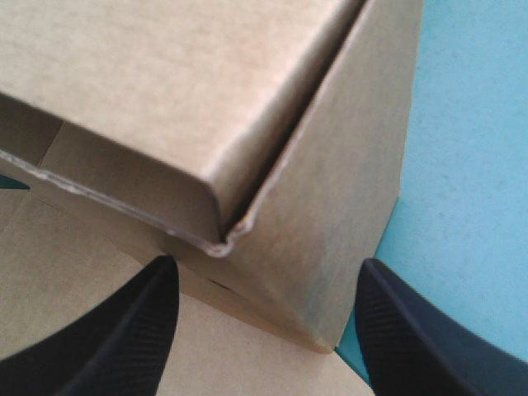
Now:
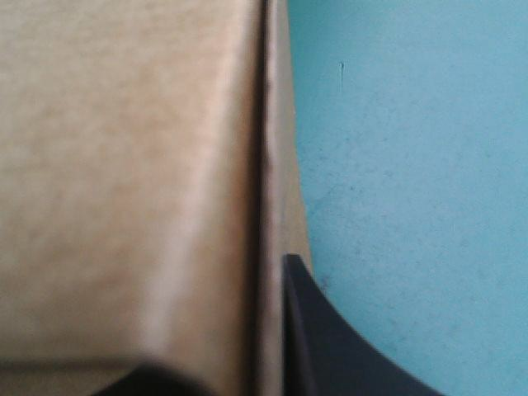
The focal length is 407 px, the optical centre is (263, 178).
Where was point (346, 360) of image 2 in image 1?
on the gripper
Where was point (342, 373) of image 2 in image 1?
on the gripper
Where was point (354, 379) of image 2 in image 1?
on the gripper
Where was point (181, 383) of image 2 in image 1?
on the gripper
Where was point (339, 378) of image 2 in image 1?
on the gripper
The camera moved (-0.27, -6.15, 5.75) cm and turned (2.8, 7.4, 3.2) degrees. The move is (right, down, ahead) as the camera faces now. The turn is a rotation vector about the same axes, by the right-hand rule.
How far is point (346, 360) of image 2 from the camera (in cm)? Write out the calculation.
In image 1: it moves with the camera, so can't triangulate
Depth ≈ 7.0 cm
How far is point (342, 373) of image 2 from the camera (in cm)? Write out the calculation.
In image 1: it moves with the camera, so can't triangulate
Depth ≈ 6.5 cm
